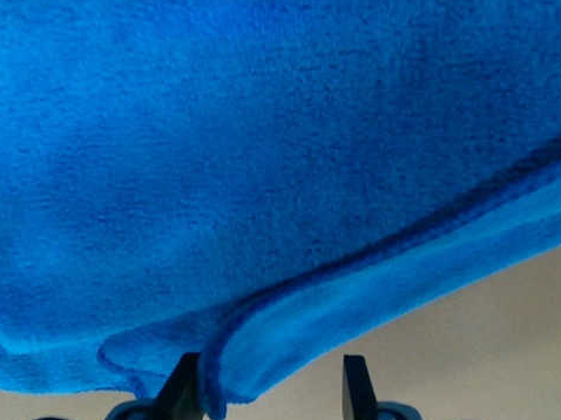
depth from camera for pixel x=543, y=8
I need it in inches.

4.1 inches

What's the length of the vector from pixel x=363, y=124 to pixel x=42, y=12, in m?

0.083 metres

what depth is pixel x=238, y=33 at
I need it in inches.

4.4 inches

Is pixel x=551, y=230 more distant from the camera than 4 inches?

Yes

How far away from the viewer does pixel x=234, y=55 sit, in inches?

4.4 inches

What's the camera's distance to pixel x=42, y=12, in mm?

110 millimetres

